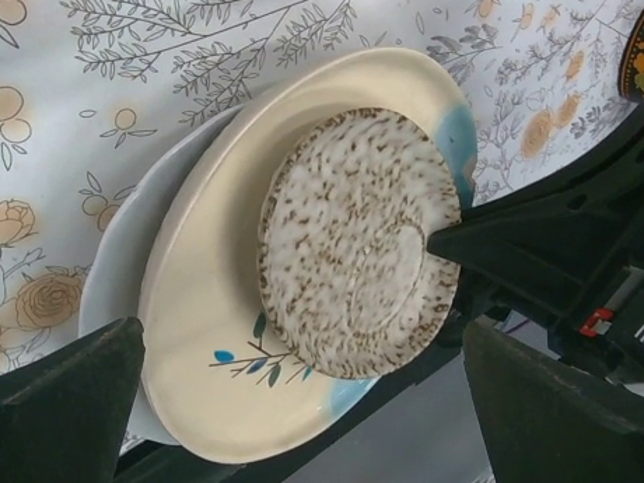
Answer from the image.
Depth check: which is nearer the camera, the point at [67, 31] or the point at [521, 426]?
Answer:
point at [521, 426]
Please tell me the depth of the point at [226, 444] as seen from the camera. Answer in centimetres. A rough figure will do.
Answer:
25
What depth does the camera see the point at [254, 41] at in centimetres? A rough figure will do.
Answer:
23
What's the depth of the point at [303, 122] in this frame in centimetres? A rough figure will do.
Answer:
21
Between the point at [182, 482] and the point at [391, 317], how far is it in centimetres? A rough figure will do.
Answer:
17
